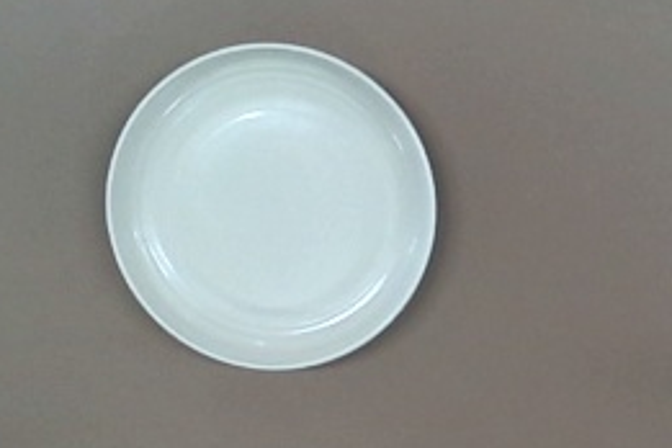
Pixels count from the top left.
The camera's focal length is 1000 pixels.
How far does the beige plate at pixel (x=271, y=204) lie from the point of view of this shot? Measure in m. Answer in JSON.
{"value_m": 0.624}
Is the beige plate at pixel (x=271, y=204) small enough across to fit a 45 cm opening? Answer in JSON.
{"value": true}
